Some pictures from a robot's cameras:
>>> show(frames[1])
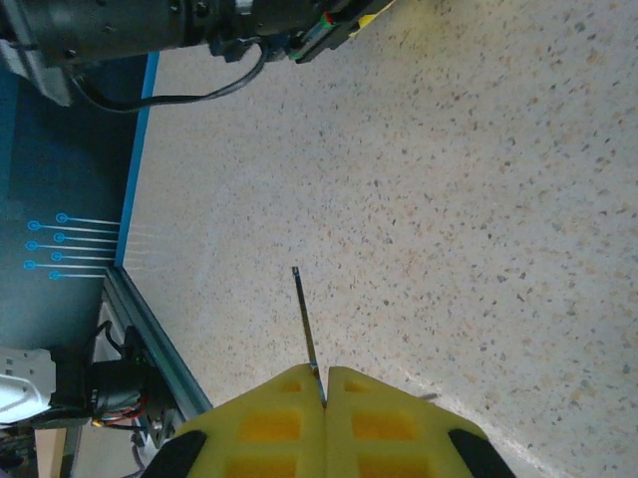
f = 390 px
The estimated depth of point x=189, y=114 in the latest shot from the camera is 50 centimeters.
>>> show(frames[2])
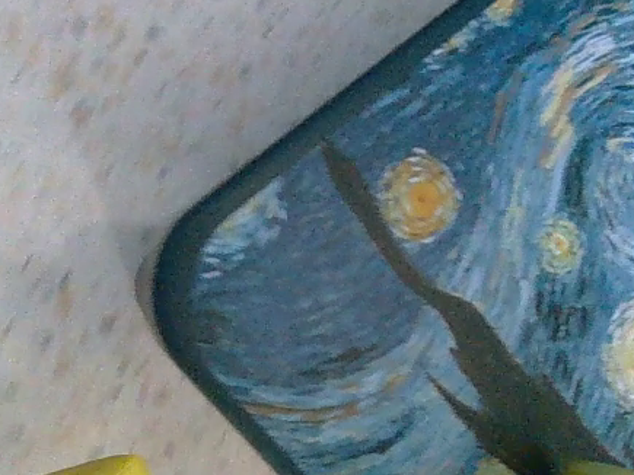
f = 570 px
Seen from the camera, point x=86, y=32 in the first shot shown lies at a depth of 12 centimeters.
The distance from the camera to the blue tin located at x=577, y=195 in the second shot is 10 centimeters.
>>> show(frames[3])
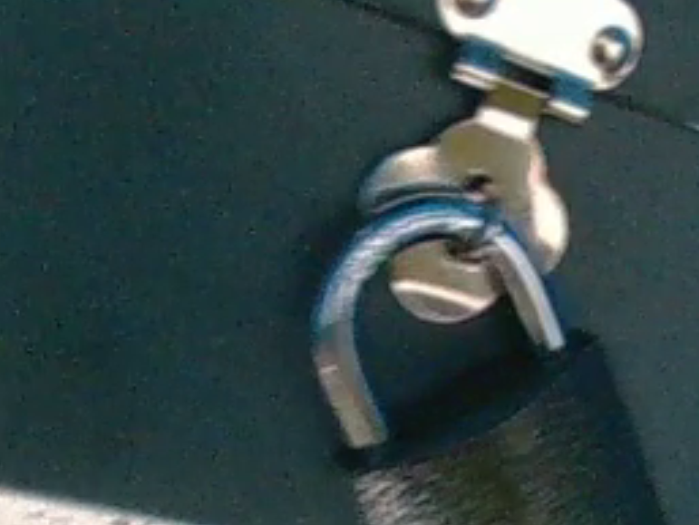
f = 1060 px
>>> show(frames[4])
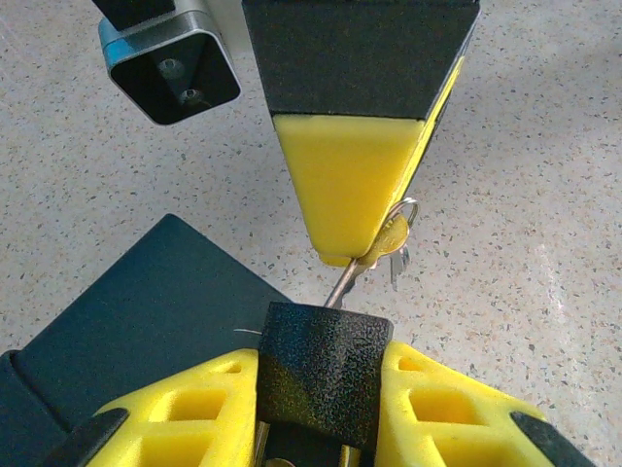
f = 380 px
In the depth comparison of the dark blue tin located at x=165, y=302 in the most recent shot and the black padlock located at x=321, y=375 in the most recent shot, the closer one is the black padlock.
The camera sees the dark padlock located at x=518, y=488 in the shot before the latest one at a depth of 11 centimeters.
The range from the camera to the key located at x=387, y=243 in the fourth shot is 11 centimeters.
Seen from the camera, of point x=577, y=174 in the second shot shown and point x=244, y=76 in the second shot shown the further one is point x=244, y=76 in the second shot shown.
